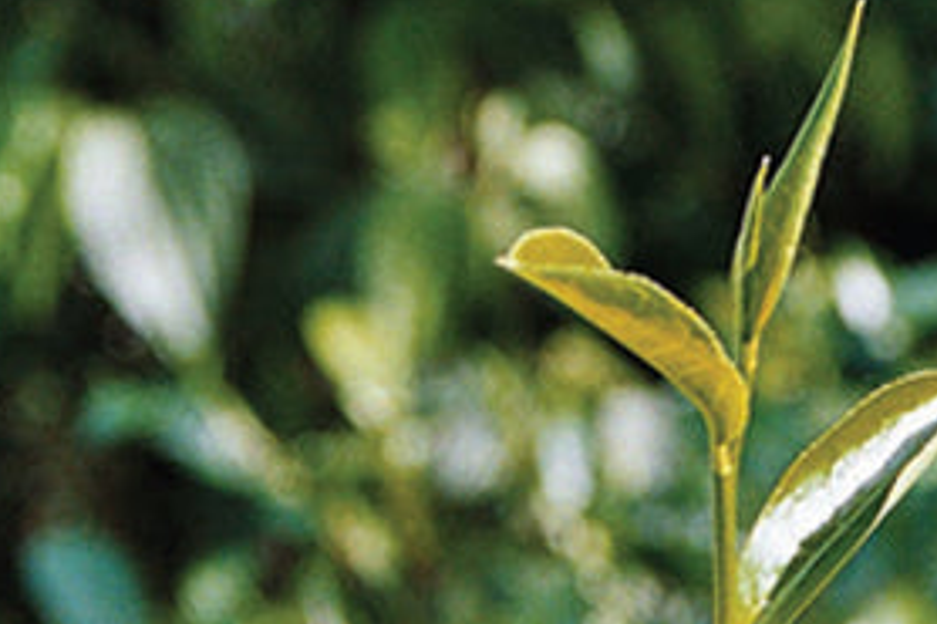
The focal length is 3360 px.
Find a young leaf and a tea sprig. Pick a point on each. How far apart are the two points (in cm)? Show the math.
Young leaf: pixel (790, 200), depth ≈ 48.8 cm
Tea sprig: pixel (722, 403), depth ≈ 48.1 cm
Difference across the image ≈ 3.2 cm
Depth difference = 48.8 − 48.1 = 0.7 cm
Total distance = √(difference across the image² + depth difference²) = √(3.2² + 0.7²) = 3.3 cm
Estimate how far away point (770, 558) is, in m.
0.507
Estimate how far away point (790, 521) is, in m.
0.509
